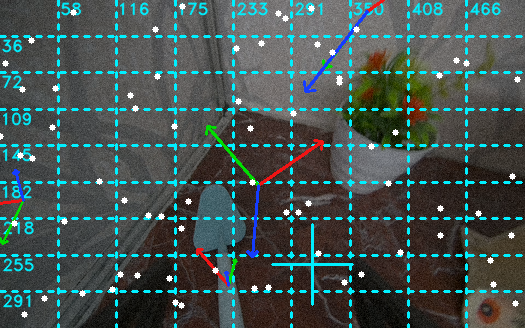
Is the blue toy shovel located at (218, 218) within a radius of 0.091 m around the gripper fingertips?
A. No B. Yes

A

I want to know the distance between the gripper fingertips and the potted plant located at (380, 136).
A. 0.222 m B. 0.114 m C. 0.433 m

A

